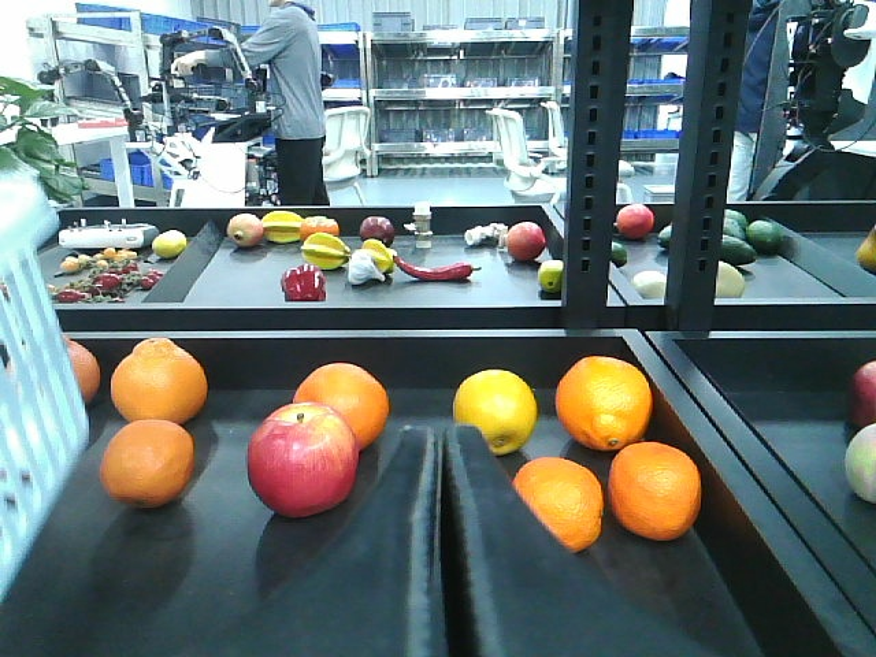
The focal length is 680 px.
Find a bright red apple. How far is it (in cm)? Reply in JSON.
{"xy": [303, 455], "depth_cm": 55.8}
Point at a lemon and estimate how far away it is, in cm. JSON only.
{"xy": [494, 400], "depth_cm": 65.3}
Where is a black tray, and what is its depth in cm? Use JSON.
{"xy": [114, 575], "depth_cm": 52.4}
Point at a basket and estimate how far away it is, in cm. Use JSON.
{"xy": [44, 420], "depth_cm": 43.4}
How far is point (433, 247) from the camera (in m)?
1.463
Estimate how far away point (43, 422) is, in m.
0.431
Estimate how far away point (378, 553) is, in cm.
7.8
